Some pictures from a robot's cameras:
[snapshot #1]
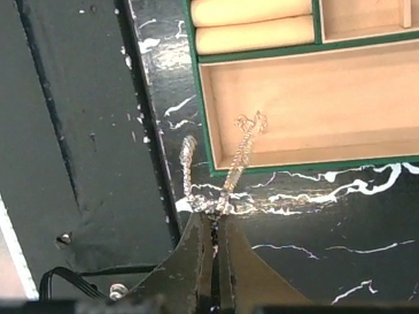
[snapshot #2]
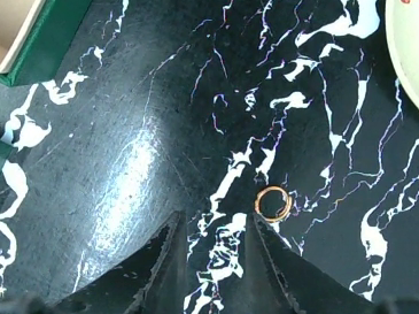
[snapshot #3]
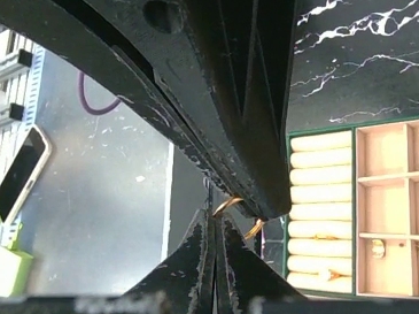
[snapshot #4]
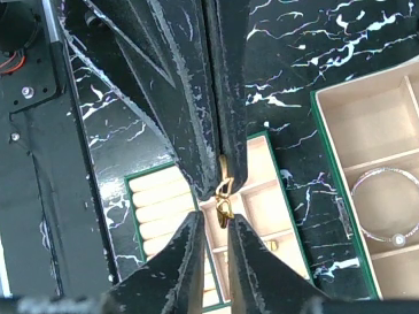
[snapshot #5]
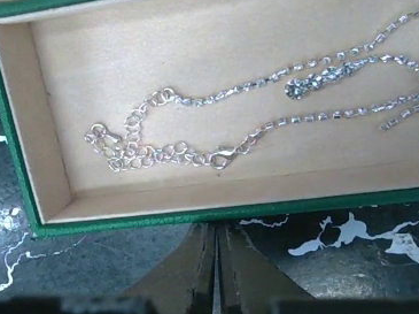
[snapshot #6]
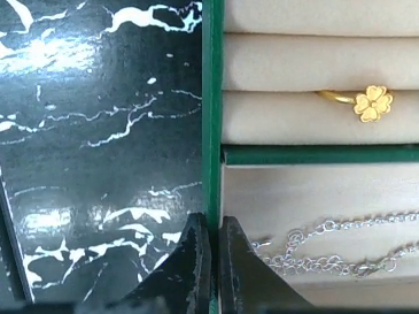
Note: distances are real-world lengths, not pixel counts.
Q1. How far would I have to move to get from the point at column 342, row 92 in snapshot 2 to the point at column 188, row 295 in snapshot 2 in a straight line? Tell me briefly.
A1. Just about 15.5 centimeters.

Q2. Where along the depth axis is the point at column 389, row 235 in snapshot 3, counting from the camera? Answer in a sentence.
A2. The point at column 389, row 235 in snapshot 3 sits about 36.2 centimeters away.

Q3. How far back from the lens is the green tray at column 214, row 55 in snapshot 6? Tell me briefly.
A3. I'd estimate 11.0 centimeters.

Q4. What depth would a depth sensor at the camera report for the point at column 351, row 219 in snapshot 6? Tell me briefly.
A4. Somewhere near 15.4 centimeters.

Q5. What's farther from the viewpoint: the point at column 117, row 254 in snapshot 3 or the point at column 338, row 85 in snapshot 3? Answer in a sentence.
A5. My answer is the point at column 117, row 254 in snapshot 3.

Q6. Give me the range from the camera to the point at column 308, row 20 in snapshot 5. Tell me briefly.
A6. Approximately 12.7 centimeters.

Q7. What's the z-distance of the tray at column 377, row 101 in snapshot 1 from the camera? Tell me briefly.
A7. About 25.0 centimeters from the camera.

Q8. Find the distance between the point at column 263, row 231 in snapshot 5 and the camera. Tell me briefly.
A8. About 15.0 centimeters.

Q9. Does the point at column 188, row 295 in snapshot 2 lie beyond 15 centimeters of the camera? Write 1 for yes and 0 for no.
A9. 1

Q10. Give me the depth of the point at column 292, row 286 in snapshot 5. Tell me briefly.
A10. It's roughly 8.5 centimeters from the lens.

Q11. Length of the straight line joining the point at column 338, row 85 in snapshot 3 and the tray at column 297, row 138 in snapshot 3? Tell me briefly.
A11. About 6.7 centimeters, straight-line.

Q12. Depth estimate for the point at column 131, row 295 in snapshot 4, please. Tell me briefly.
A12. About 8.1 centimeters from the camera.

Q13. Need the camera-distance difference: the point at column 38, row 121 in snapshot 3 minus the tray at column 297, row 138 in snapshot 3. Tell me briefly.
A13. Depth difference is 34.7 centimeters.

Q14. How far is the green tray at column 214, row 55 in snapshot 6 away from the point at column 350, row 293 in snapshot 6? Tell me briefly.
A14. Approximately 10.4 centimeters.

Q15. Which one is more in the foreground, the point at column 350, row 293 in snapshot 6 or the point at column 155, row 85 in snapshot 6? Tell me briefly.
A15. Should be the point at column 350, row 293 in snapshot 6.

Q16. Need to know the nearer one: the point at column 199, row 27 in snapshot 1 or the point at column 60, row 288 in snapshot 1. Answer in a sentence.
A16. Pretty sure it's the point at column 199, row 27 in snapshot 1.

